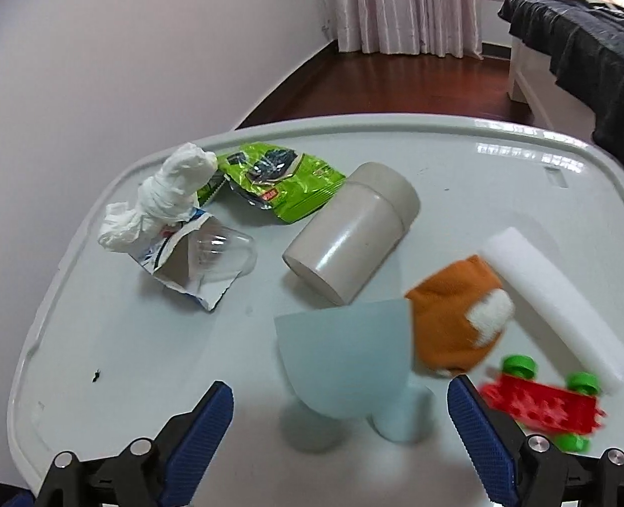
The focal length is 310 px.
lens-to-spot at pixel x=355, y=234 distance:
15.8 cm
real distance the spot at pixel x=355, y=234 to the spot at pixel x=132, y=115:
73.1 cm
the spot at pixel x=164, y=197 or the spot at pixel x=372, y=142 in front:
the spot at pixel x=164, y=197
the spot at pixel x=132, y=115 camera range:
60.5 cm
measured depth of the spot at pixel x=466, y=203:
20.1 cm
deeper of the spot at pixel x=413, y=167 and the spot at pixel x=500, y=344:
the spot at pixel x=413, y=167
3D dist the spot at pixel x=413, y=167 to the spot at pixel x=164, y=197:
18.6 cm
